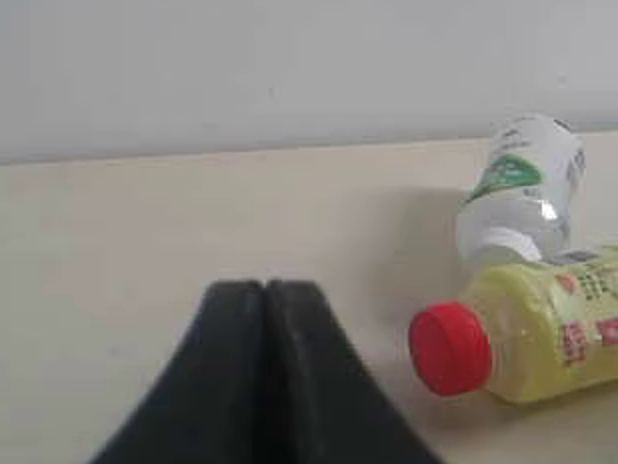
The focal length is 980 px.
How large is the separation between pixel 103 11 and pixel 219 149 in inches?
5.61

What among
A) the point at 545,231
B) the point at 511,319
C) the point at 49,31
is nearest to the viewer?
the point at 511,319

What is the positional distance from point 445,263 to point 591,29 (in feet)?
0.964

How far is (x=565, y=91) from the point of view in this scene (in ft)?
2.669

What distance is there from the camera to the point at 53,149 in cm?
69.7

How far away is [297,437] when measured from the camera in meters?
0.086

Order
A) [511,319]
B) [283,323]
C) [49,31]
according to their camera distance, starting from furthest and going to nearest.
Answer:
[49,31]
[511,319]
[283,323]

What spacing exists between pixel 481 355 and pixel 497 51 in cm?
37.4

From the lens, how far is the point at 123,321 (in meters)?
0.528

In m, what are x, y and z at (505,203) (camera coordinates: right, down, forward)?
(0.108, -0.017, 0.554)

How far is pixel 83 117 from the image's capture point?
0.691 meters

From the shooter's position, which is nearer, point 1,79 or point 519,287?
point 519,287

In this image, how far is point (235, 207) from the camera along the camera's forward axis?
2.135ft

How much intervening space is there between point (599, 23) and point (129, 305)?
1.511ft

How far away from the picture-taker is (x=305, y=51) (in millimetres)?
718

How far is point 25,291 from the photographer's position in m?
0.544

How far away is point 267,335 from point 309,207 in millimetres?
558

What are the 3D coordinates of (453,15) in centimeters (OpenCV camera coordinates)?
(11.0, -16.5, 74.2)

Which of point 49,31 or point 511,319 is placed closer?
point 511,319

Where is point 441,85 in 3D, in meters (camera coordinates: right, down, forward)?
(0.104, -0.115, 0.772)

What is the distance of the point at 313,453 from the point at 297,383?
0.012m

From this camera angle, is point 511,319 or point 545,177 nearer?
point 511,319

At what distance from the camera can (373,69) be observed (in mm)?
745
